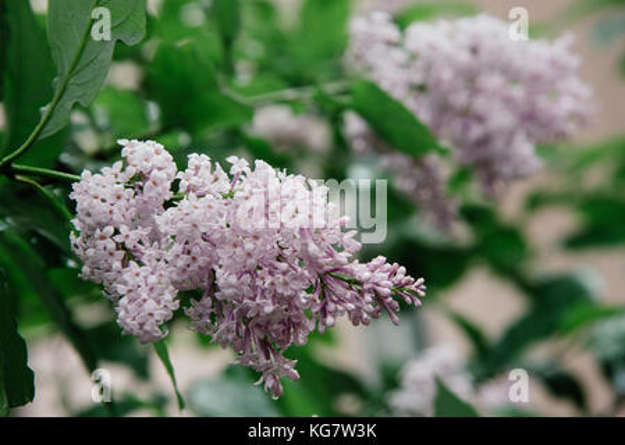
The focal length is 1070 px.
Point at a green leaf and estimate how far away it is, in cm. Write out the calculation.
Location: (539, 316)
Edges: (487, 367), (579, 277)
Apparent span = sqrt((579 - 487)**2 + (367 - 277)**2) = 129 px
Physical span ~ 6.5 cm
Distance from the camera = focal length * physical span / apparent span = 1070 * 6.5 / 129 = 53.9 cm
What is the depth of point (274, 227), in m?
0.283
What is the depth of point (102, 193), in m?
0.287
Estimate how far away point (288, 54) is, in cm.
50.3
